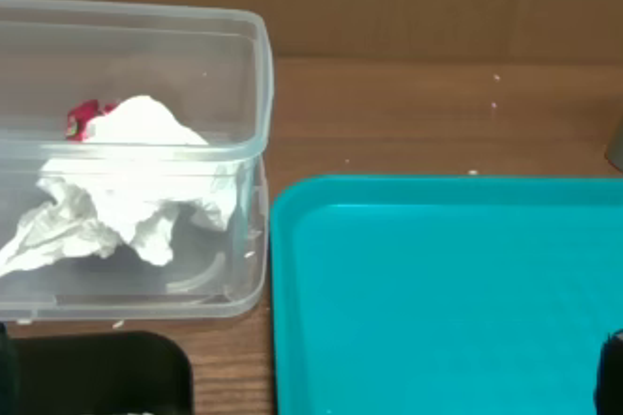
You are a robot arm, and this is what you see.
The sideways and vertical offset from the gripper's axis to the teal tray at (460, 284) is 3.4 inches to the right and 6.2 inches down.
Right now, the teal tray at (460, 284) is 10.8 inches from the gripper tips.
